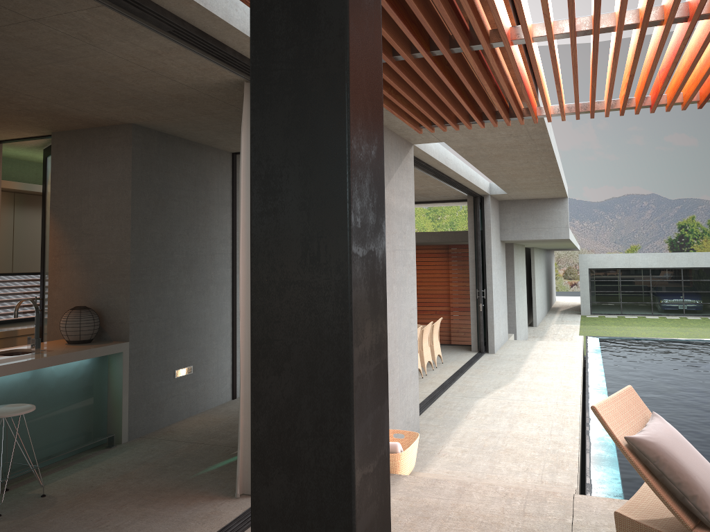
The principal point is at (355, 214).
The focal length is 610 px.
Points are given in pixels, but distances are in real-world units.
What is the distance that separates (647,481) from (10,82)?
483 cm

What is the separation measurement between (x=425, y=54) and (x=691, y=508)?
273 cm

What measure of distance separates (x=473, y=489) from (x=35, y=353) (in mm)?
3594

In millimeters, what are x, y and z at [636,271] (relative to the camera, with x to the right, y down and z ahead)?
(12584, 2535, 27425)

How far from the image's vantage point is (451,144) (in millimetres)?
7124

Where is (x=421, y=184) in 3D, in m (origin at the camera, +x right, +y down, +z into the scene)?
(1.18, -0.53, 10.88)

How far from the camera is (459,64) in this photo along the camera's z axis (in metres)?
3.71

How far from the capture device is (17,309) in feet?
16.8

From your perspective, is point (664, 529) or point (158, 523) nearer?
point (664, 529)

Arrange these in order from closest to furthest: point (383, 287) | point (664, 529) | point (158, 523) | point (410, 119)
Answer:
point (383, 287) < point (664, 529) < point (158, 523) < point (410, 119)

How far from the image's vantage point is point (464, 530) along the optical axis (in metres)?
3.69

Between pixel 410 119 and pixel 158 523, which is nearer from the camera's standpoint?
pixel 158 523

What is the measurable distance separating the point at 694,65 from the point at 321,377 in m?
3.82

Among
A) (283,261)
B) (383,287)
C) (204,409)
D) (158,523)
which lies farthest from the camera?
(204,409)

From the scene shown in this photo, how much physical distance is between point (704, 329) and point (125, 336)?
21.7 meters

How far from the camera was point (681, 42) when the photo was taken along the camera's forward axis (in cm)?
328

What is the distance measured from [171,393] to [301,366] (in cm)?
604

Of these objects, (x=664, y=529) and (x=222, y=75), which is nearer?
(x=664, y=529)

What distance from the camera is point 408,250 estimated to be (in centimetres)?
673

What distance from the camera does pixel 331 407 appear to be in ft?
2.13

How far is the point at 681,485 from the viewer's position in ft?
10.2

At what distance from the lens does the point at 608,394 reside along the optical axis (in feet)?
28.5

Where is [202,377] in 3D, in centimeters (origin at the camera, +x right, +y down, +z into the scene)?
(-167, 178, 669)
